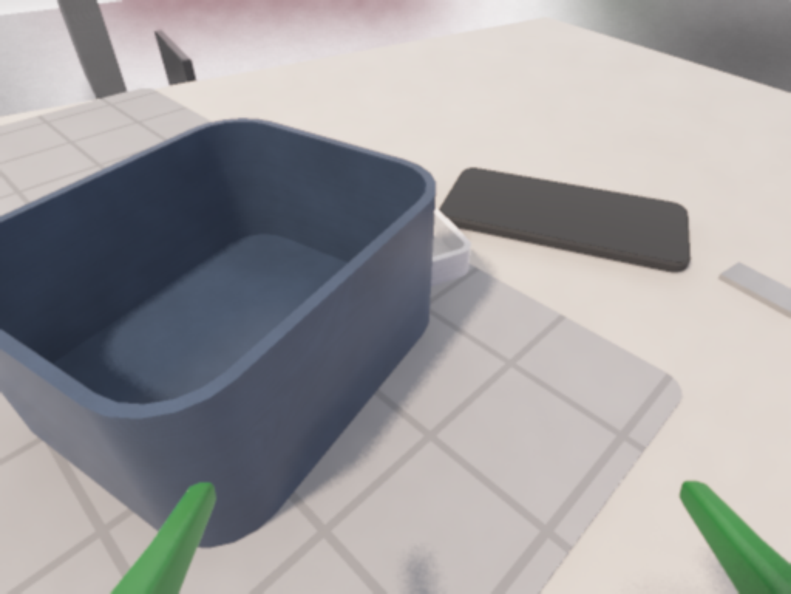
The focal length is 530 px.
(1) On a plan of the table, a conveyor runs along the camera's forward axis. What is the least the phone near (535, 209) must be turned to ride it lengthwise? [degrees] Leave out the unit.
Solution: 69
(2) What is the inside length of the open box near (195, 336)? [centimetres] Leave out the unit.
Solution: 16.4
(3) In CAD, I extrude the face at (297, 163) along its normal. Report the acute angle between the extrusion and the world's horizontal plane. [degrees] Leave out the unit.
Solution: 0
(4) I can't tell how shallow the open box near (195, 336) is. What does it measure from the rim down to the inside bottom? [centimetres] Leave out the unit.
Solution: 7.5
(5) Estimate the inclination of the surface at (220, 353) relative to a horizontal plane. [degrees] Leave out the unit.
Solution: 0
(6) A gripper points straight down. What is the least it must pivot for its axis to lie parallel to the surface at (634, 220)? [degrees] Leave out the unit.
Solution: 90
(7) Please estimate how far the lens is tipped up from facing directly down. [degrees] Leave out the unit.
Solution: 49
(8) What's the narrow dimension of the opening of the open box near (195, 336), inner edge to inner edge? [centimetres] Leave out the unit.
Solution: 13.7
